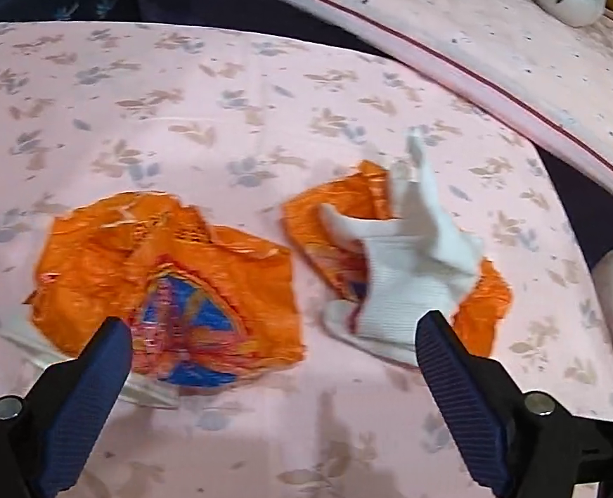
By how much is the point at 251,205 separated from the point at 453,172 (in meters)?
0.172

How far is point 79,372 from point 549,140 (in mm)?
448

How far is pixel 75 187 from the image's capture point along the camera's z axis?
0.801 ft

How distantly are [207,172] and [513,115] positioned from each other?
310mm

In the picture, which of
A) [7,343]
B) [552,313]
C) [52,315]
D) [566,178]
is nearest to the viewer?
[52,315]

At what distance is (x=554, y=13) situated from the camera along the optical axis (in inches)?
23.30

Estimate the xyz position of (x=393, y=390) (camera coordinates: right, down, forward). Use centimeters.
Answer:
(4.8, 7.8, 22.7)

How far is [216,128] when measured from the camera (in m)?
0.300

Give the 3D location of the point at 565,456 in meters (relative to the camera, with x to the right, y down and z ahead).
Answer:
(0.048, 0.039, 0.062)

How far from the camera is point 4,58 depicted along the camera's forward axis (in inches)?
11.89

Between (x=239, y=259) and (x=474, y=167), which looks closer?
(x=239, y=259)

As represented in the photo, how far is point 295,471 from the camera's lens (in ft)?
0.632

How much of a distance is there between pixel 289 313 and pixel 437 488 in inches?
5.05

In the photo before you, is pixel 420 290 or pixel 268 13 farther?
pixel 268 13

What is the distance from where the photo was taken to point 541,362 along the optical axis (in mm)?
256

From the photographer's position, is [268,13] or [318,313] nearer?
[318,313]

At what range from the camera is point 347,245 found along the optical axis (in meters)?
0.248

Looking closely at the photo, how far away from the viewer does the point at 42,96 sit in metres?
0.282

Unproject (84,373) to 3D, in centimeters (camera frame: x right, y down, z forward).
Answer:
(-4.8, 2.8, 8.3)

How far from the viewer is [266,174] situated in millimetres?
289

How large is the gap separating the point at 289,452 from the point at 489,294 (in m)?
0.142

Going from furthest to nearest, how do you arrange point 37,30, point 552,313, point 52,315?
point 37,30
point 552,313
point 52,315
